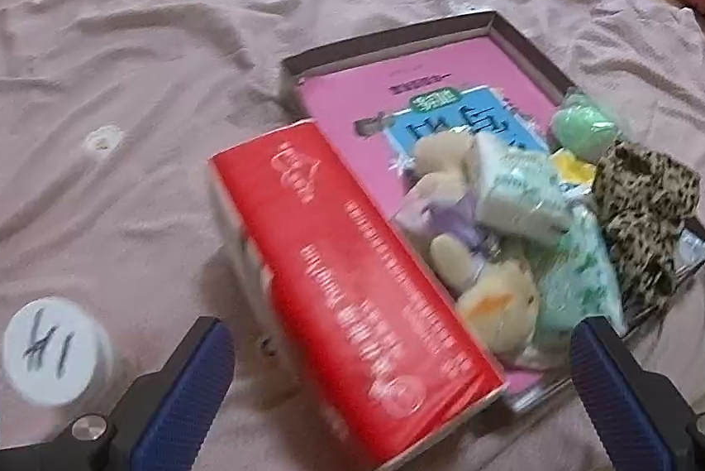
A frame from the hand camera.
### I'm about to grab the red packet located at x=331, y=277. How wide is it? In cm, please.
I'd estimate 7.4 centimetres.

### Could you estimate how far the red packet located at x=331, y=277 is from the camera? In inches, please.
About 9.0 inches.

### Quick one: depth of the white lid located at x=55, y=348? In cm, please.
It's 17.3 centimetres away.

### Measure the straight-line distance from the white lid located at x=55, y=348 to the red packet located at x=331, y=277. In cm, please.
Best guess: 13.3 centimetres.

